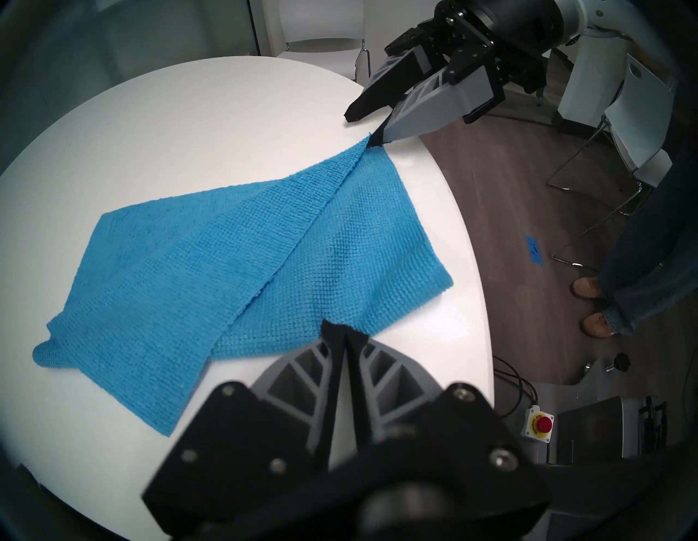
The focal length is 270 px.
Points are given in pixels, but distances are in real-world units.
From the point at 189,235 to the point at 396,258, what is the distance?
128 millimetres

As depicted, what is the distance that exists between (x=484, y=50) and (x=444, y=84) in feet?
0.108

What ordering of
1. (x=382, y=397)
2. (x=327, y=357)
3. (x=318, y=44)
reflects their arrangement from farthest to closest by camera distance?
(x=318, y=44)
(x=327, y=357)
(x=382, y=397)

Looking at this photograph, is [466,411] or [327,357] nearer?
[466,411]

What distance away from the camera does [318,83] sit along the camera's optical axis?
11.33 inches

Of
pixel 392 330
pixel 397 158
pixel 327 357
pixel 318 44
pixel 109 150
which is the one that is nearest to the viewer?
pixel 327 357

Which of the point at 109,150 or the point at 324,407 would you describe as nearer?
the point at 324,407

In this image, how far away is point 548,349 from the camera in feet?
2.657

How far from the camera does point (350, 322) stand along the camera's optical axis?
12.9 cm

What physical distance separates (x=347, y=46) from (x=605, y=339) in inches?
72.87

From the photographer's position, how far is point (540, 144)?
1498 mm

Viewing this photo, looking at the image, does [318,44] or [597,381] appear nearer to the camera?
[597,381]

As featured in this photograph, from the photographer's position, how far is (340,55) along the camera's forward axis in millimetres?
1242

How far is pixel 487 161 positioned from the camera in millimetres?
1391

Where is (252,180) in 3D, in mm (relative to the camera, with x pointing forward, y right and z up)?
(190, -70, 65)

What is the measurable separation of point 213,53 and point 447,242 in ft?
5.145

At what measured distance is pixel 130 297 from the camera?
0.449 feet

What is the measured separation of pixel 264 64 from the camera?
0.347m

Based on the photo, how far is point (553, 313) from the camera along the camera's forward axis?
0.883 meters

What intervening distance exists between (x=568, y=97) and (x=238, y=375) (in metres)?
2.358

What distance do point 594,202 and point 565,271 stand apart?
2.042 ft

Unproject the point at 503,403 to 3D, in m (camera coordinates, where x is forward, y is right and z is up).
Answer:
(0.670, 0.430, -0.372)

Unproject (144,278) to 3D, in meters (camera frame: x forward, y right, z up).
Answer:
(0.144, -0.120, -0.006)
